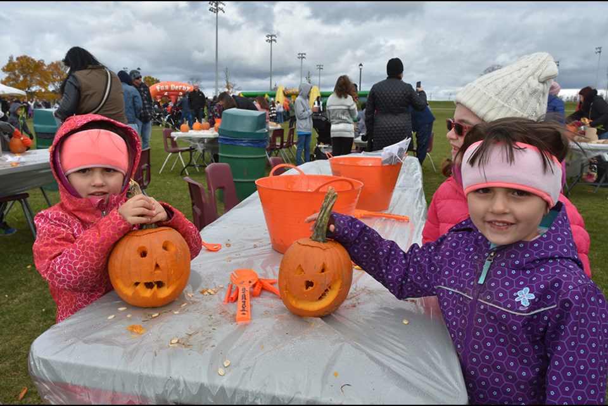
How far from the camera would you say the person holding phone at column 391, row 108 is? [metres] roughly 4.44 metres
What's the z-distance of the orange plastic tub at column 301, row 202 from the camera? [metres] roughly 1.48 metres
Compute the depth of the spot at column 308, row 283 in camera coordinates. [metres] roughly 1.21 metres
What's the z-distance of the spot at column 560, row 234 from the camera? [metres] roughly 1.15 metres
